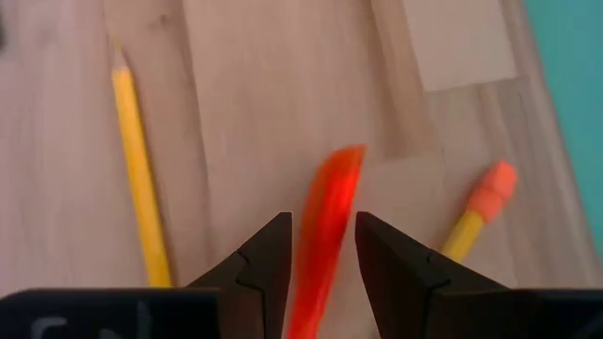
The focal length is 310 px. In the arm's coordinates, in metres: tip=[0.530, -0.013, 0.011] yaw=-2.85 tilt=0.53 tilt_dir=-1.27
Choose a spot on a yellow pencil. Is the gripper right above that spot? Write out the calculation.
Yellow pencil: pixel (130, 125)
Spot straight below the gripper: (328, 222)
Offset right in the image ≈ -0.077 m
Offset up in the image ≈ 0.038 m
Image right, in the arm's axes = (cos(yaw), sin(yaw)) = (cos(-2.85), sin(-2.85)) = (-0.958, -0.287)
Image up, in the arm's axes = (-sin(yaw), cos(yaw)) = (0.287, -0.958)
Move = offset right × image right + offset up × image up = -0.077 × (-0.958, -0.287) + 0.038 × (0.287, -0.958) = (0.085, -0.014) m
New position = tip + move = (0.530, -0.013) + (0.085, -0.014) = (0.615, -0.027) m
Length of the move = √(0.085² + (-0.014)²) = 0.086 m
Lined up (within 0.02 m)? 0.086 ≥ 0.02, so no
